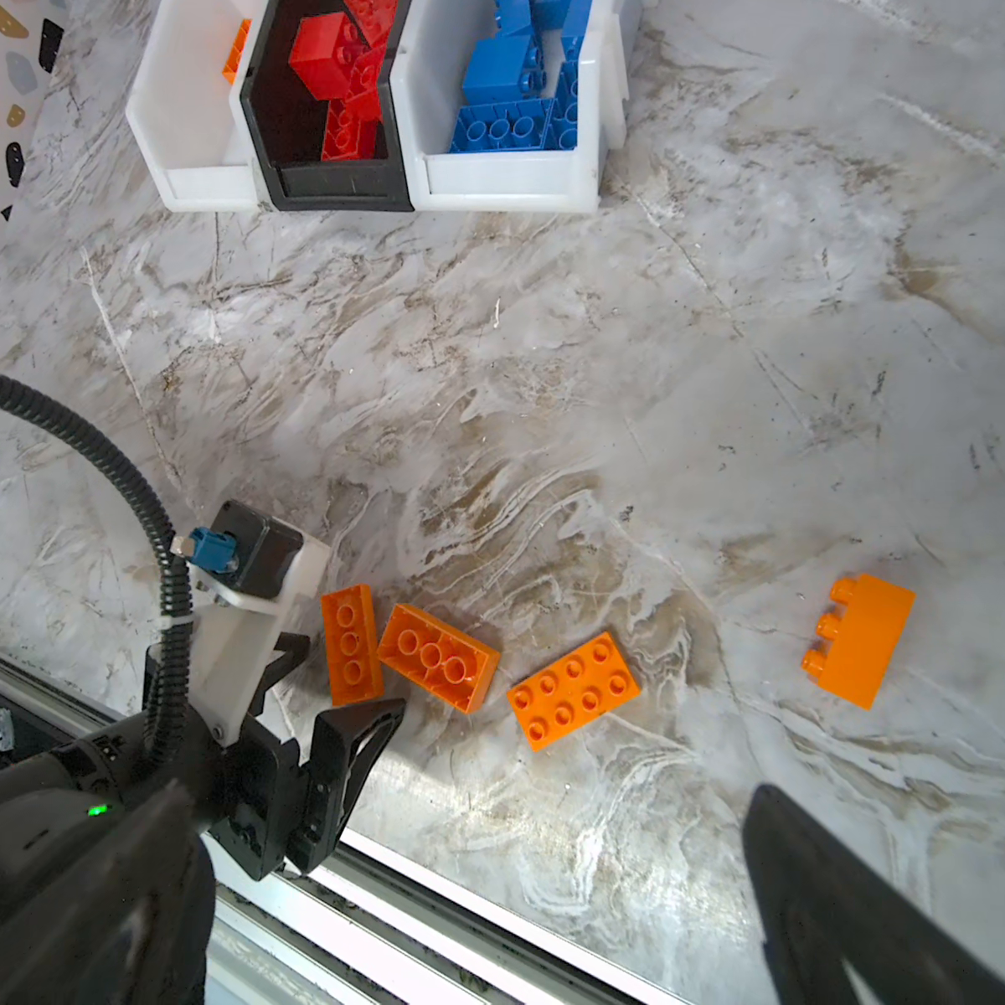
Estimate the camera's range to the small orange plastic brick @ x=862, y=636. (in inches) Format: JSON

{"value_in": 8.9}

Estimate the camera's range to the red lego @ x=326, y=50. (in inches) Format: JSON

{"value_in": 14.8}

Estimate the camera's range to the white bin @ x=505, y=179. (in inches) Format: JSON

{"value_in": 12.8}

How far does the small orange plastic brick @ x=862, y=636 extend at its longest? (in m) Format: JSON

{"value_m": 0.047}

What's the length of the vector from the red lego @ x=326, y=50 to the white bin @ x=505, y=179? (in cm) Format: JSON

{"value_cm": 16.6}

